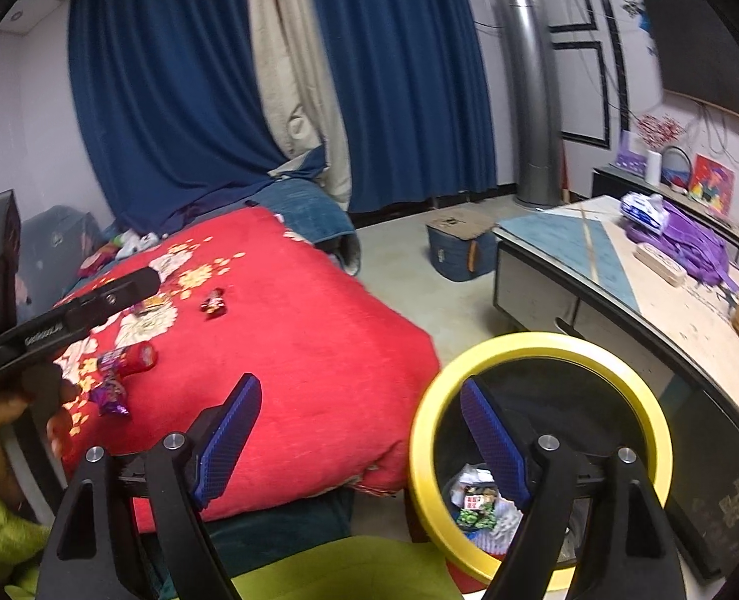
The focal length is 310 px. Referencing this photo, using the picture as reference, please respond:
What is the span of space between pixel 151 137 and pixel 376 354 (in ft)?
5.97

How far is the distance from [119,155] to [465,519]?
80.55 inches

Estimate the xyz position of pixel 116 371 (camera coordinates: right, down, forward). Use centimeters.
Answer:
(-27.9, 7.9, 24.4)

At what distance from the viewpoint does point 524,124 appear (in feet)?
5.59

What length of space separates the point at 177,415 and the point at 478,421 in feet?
0.79

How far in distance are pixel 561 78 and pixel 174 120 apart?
8.475 feet

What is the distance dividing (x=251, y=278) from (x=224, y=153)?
1550 mm

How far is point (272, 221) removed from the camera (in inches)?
24.33

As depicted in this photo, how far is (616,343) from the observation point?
47.5 centimetres

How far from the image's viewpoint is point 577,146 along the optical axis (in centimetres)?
167.2

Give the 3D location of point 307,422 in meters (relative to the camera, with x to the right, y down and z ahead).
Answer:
(-0.045, 0.091, 0.211)

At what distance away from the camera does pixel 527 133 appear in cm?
172.5

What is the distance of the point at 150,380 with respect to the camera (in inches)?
9.84

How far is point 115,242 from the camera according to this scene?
1.31 meters

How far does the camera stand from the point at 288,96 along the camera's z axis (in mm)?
1363

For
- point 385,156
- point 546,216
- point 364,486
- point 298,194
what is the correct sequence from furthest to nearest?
point 385,156 > point 298,194 > point 546,216 > point 364,486

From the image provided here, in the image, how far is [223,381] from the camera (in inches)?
9.48

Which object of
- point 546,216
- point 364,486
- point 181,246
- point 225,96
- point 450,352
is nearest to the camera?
point 364,486

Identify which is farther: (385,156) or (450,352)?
(385,156)

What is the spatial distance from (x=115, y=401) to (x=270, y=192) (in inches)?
50.59

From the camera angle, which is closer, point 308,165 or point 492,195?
point 308,165

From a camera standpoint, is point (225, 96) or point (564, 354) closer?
point (564, 354)

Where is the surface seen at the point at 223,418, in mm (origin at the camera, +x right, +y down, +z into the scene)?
(-46, 37, 83)
